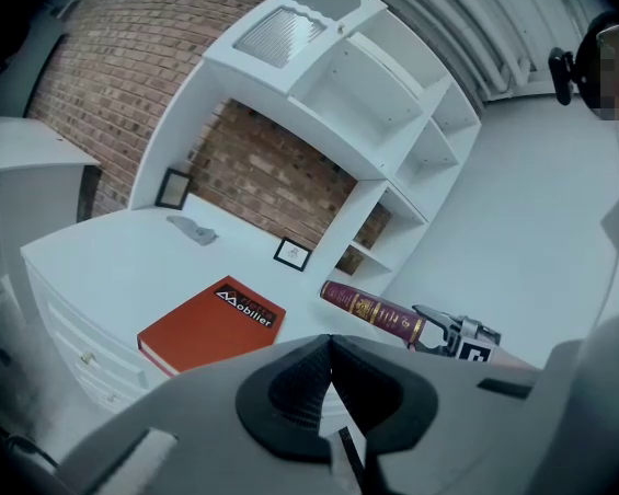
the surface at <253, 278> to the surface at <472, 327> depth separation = 33 cm
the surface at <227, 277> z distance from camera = 38 cm
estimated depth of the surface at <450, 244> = 74 cm
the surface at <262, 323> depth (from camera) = 31 cm
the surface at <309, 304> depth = 54 cm
